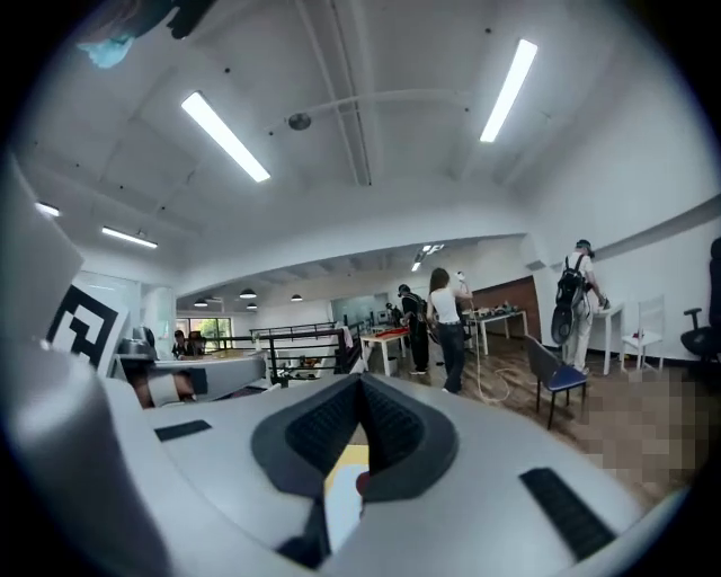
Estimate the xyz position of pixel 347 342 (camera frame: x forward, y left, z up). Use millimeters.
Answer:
(2621, 226, -841)

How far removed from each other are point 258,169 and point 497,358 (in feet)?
15.435

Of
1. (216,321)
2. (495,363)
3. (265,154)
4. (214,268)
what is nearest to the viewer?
(265,154)

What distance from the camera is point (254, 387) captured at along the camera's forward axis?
7.730 feet

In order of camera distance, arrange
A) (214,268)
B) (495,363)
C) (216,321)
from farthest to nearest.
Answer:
(216,321), (214,268), (495,363)

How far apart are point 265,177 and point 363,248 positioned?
1671 mm

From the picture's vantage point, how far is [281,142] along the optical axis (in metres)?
1.840

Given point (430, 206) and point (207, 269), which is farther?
point (207, 269)

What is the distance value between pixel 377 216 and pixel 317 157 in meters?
1.388

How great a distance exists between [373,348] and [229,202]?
5.477 metres

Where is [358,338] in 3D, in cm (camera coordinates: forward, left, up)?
(385.6, 6.9, -115.4)

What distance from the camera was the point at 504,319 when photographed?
3.734 m

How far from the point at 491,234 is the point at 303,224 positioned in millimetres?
3265

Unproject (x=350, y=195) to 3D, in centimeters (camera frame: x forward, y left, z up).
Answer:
(279.5, 19.4, 167.6)

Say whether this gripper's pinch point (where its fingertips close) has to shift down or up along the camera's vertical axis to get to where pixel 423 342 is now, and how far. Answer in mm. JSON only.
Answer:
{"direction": "down", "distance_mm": 881}

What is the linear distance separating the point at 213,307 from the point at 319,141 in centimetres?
639.0

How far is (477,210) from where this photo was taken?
8.097ft

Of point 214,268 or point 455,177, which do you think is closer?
point 455,177

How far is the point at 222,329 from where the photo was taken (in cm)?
516.8

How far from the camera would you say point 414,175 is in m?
2.713

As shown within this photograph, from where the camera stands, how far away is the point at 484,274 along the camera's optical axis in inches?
164.06

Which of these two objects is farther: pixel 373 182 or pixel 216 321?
pixel 216 321

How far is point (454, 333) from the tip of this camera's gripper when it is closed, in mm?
2173

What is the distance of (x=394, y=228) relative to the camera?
8.576 ft

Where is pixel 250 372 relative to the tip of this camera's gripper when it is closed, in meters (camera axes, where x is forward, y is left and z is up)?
(0.044, 0.111, -0.035)

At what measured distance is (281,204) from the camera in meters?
2.937

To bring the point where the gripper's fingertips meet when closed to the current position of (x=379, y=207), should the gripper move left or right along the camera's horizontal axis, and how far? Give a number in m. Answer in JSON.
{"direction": "right", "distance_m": 0.301}
